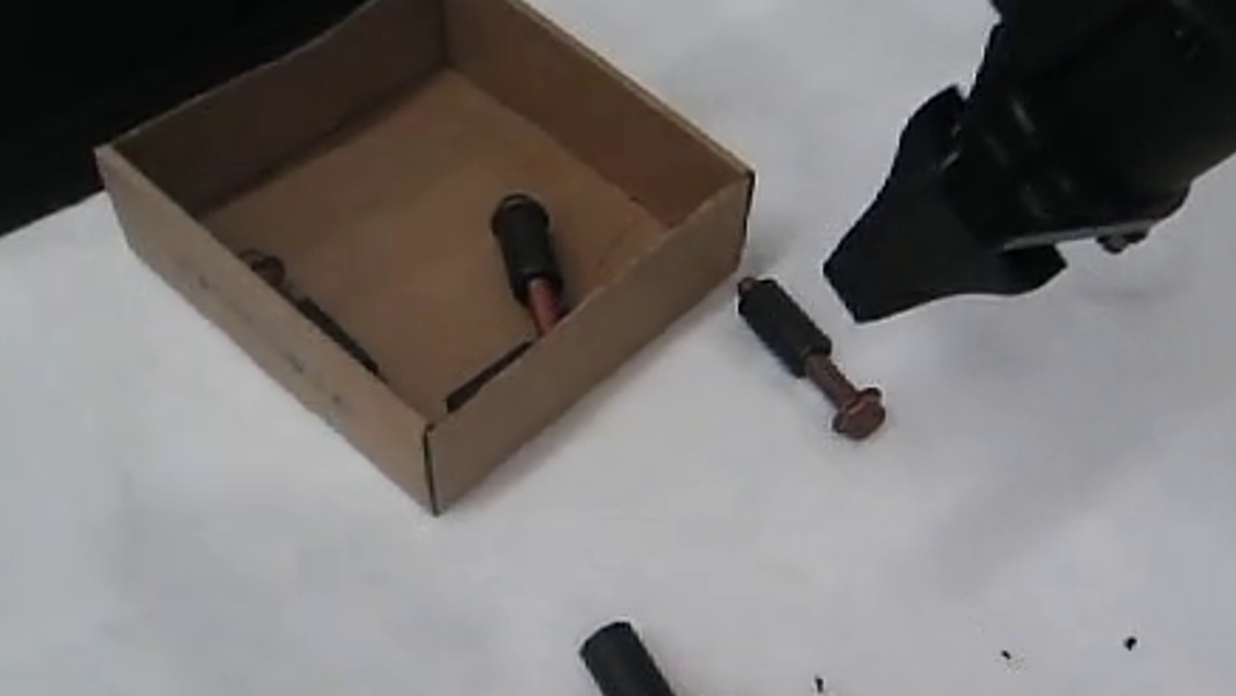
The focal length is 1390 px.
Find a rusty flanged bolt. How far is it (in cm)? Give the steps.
Location: (776, 318)
Edge pixels: (740, 283), (875, 432)
Span in pixels = sqrt((875 - 740)**2 + (432 - 283)**2) = 201 px
Actual span ~ 7.1 cm
Depth = focal length * actual span / span in pixels = 1390 * 7.1 / 201 = 49.1 cm
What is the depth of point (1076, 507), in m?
0.466
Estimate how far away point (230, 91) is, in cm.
45.3
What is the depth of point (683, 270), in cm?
46.2
